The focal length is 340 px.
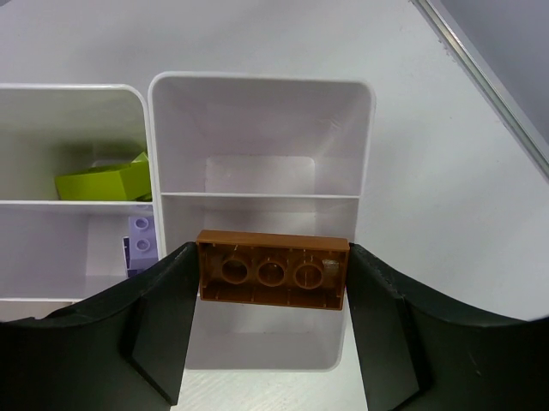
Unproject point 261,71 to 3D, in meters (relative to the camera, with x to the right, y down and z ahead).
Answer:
(-0.009, -0.109, 0.277)

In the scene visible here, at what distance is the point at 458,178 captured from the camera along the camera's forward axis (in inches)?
10.68

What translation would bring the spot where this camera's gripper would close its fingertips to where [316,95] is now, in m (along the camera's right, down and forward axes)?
(0.020, -0.070, 0.004)

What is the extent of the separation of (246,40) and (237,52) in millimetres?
13

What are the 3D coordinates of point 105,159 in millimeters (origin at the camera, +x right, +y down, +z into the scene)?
(-132, -35, 266)

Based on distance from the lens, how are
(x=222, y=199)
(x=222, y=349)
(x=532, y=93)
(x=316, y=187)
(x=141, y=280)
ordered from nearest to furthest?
(x=141, y=280)
(x=222, y=199)
(x=222, y=349)
(x=316, y=187)
(x=532, y=93)

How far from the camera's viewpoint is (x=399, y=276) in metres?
0.100

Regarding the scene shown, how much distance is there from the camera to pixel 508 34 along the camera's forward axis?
27.9 cm

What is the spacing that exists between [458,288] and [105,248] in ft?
0.916

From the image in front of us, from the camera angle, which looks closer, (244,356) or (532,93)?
(244,356)

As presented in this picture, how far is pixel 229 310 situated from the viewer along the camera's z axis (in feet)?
0.852

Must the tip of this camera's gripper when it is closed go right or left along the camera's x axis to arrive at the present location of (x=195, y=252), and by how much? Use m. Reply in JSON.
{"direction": "left", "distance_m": 0.032}

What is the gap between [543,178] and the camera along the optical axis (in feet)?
0.892

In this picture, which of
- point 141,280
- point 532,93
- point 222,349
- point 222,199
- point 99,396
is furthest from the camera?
point 532,93

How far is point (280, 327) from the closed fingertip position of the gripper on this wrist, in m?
0.134

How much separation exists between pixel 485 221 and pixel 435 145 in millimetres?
73

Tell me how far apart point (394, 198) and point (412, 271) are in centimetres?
5.9

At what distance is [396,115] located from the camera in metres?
0.276

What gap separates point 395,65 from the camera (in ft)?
0.915

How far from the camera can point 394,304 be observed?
0.085 m

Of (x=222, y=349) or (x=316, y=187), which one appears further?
(x=316, y=187)

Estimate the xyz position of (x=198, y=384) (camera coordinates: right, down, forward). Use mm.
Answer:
(-56, 140, 259)

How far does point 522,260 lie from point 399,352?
250 mm

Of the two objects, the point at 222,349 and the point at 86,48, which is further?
the point at 86,48

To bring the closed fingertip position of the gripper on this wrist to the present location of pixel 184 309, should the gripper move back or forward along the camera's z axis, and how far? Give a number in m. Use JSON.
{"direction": "back", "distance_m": 0.025}

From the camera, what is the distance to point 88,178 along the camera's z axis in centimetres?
20.7

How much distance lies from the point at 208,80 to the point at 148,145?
38 mm
